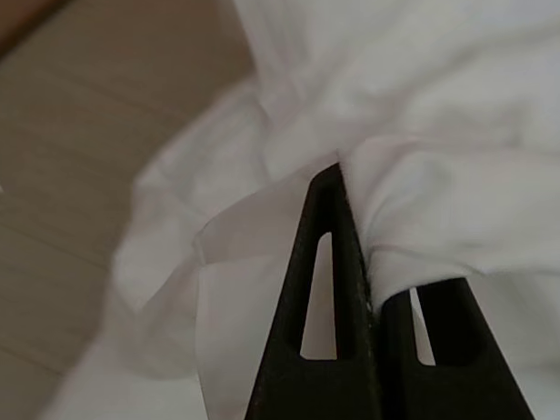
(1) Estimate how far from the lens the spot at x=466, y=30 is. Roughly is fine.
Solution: ~47 cm.
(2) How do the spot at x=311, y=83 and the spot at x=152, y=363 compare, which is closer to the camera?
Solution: The spot at x=152, y=363.
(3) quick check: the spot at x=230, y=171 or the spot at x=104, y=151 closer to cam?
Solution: The spot at x=230, y=171.
